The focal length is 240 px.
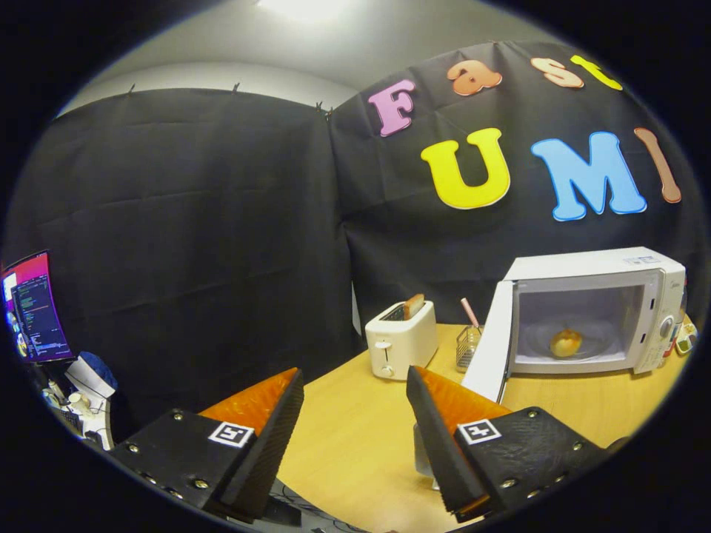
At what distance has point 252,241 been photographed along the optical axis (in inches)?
30.67

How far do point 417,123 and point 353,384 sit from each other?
1064mm

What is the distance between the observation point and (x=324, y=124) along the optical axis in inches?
40.56

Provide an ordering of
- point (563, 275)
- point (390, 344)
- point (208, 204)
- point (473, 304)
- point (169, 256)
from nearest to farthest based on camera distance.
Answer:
point (563, 275) < point (390, 344) < point (169, 256) < point (208, 204) < point (473, 304)

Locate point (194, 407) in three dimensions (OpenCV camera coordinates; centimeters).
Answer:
(-54.8, 53.6, 54.1)

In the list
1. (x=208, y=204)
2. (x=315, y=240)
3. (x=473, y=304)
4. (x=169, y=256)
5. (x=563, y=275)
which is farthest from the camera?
(x=315, y=240)

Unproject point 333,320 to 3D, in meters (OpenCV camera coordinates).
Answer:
(-0.092, 0.258, 0.995)

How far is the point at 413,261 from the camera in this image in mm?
918

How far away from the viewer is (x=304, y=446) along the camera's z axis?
0.314 meters

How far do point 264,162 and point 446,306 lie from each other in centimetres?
94.0

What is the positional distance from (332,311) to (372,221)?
1.531ft

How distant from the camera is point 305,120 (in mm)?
952

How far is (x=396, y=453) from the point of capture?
0.268 metres

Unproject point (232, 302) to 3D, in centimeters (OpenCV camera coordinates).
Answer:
(-40.2, 13.0, 71.2)

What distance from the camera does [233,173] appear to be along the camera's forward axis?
73.0 cm

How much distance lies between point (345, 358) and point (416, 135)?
1130mm

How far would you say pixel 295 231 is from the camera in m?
0.903

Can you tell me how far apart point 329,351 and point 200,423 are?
0.969m

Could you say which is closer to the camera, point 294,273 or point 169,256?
point 169,256

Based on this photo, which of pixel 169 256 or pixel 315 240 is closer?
pixel 169 256

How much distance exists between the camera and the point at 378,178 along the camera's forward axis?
3.162 feet

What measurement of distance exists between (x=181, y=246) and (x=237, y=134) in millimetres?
537
